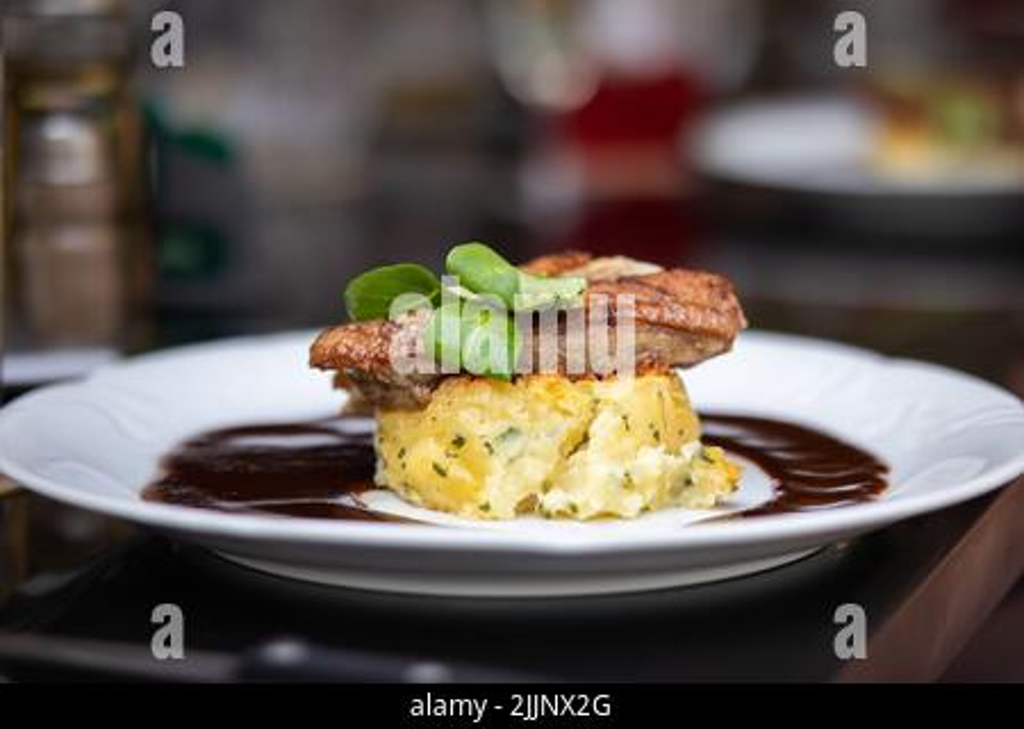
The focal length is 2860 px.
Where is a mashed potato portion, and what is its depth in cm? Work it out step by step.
Pixel: (554, 447)
Edges: (381, 447), (722, 452)
Apparent span = √((722 − 381)² + (452 − 447)²) = 341 px
True span ≈ 8.9 cm
Depth = focal length × true span ÷ apparent span = 2860 × 8.9 ÷ 341 = 74.6 cm
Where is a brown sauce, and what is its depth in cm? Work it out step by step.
Pixel: (349, 470)
Edges: (144, 490), (881, 463)
Apparent span = √((881 − 144)² + (490 − 463)²) = 737 px
True span ≈ 20.5 cm
Depth = focal length × true span ÷ apparent span = 2860 × 20.5 ÷ 737 = 79.6 cm
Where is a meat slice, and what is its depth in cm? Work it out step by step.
Pixel: (656, 308)
Edges: (310, 363), (733, 299)
Apparent span = √((733 − 310)² + (363 − 299)²) = 428 px
True span ≈ 11.4 cm
Depth = focal length × true span ÷ apparent span = 2860 × 11.4 ÷ 428 = 76.2 cm
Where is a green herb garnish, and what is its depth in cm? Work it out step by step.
Pixel: (463, 306)
Edges: (347, 297), (574, 301)
Apparent span = √((574 − 347)² + (301 − 297)²) = 227 px
True span ≈ 5.9 cm
Depth = focal length × true span ÷ apparent span = 2860 × 5.9 ÷ 227 = 74.3 cm
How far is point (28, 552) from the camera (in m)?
0.767
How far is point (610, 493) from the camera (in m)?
0.736
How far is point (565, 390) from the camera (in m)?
0.744
